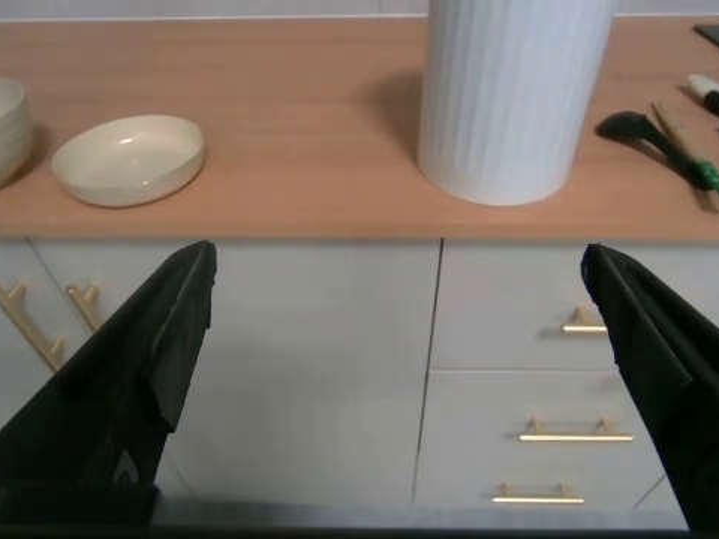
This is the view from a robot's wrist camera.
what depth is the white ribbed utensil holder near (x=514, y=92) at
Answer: 12.8 in
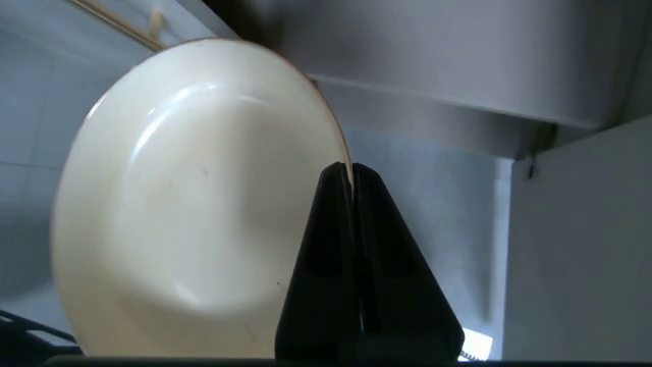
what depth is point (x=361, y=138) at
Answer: 32.5 in
